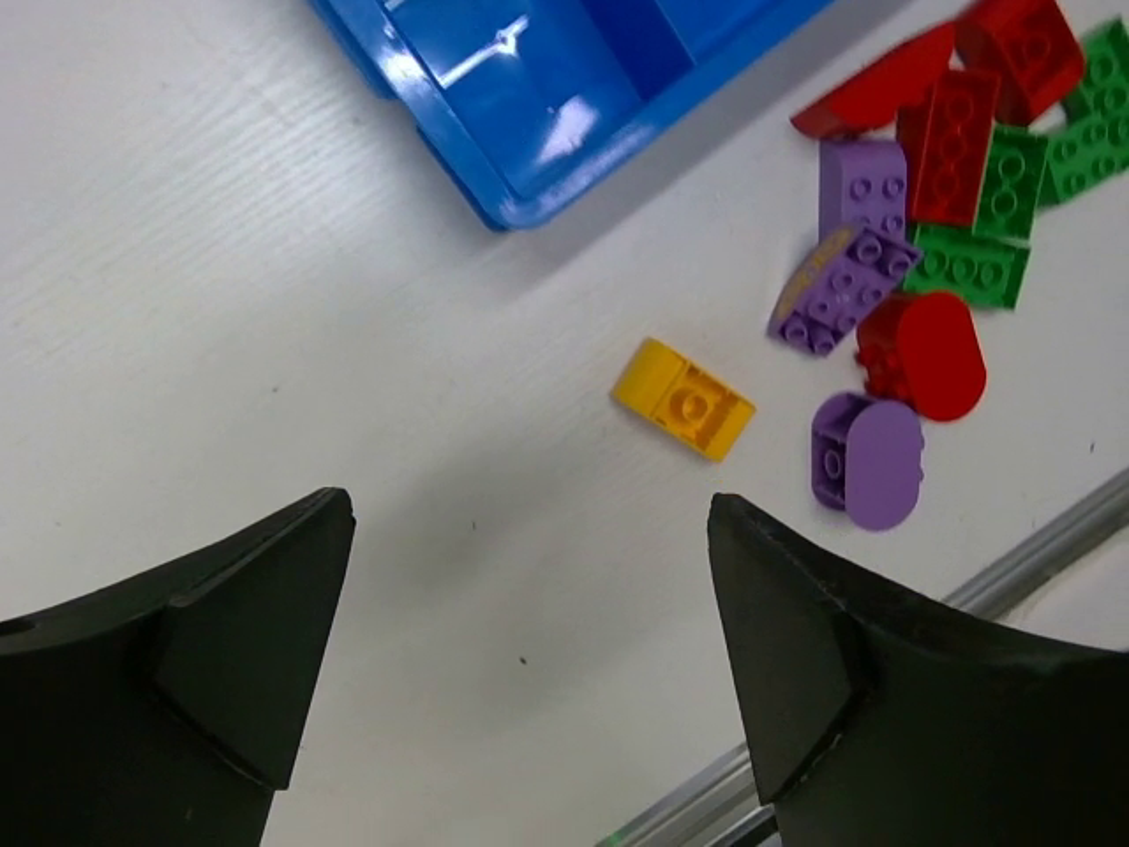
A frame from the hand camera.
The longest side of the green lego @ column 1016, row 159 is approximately 0.047 metres.
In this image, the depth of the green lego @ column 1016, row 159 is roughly 0.312 metres.
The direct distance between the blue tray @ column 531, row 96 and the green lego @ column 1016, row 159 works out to 0.223 metres.
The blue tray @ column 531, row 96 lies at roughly 0.287 metres from the camera.
